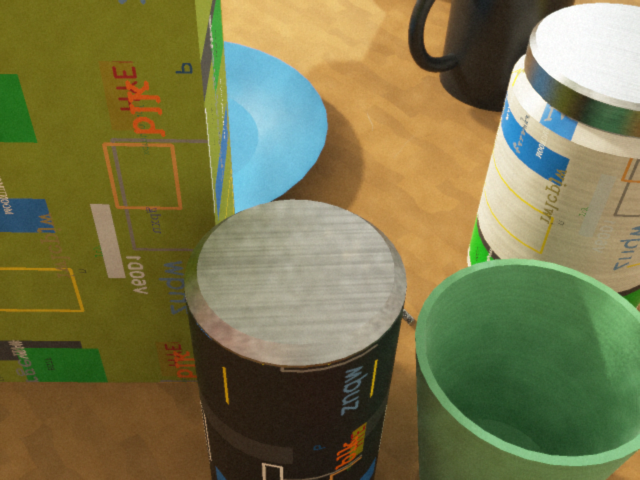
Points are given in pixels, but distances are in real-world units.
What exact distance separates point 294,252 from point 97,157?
7.4cm

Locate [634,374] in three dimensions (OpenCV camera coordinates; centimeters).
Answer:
(10.8, 4.6, 25.4)

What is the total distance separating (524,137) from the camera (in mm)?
300

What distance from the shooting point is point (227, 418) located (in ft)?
0.749

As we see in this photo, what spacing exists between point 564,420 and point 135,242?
0.590 ft

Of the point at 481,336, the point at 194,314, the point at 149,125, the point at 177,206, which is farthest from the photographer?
the point at 481,336

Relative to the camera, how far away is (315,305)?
0.680ft

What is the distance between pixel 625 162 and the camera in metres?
0.277

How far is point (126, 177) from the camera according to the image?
0.247m

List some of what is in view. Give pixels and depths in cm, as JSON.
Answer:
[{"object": "can", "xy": [294, 340], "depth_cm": 19.8}]

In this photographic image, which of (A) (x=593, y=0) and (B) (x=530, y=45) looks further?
(A) (x=593, y=0)

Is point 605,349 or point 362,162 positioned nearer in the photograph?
point 605,349

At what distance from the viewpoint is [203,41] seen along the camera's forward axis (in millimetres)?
223

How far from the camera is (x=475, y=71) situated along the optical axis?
1.562ft

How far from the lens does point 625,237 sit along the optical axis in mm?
303

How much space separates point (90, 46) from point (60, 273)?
0.330 feet

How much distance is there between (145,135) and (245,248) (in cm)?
5.0

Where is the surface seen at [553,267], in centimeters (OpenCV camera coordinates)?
(8.4, 1.0, 26.8)
